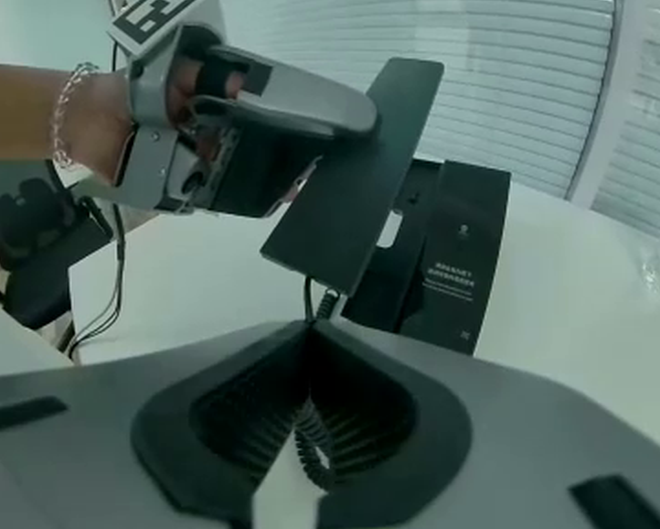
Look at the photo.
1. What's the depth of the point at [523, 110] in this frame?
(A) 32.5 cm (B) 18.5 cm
A
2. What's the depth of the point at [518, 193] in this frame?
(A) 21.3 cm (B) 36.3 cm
B
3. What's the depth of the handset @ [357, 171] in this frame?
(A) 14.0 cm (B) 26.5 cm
A
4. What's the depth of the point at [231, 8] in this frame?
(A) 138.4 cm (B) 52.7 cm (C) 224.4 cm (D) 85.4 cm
B
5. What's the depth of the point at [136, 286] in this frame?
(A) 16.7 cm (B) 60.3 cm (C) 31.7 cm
C
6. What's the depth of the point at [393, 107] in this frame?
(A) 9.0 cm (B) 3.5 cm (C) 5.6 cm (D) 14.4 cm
D
